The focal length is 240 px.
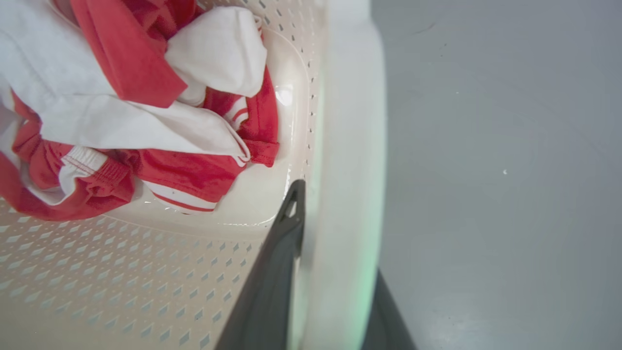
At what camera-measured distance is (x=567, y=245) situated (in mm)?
209

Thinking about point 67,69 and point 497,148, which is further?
point 497,148

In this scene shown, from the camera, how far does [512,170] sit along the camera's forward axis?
0.648ft

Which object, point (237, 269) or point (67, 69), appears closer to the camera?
point (67, 69)

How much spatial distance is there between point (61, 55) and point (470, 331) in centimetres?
39.8

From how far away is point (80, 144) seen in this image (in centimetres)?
15.9

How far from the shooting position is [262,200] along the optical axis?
229mm

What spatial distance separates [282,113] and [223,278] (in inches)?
5.78

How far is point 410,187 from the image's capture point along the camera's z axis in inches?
8.21

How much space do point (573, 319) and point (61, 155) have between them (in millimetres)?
486

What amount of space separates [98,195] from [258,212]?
0.131 m

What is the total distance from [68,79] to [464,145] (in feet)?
0.923

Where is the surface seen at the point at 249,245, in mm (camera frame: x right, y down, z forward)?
(-58, 69, 231)

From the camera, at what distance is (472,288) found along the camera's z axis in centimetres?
22.8

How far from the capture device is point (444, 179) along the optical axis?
0.670 ft

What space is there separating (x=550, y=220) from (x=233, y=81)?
28.9cm

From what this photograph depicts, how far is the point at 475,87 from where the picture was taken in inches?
7.24

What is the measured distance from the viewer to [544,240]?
210 mm

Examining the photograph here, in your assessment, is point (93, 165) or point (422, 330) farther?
point (422, 330)

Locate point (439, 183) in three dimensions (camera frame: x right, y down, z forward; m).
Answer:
(0.111, 0.008, 0.205)

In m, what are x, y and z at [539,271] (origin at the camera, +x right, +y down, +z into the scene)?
(0.217, 0.092, 0.218)
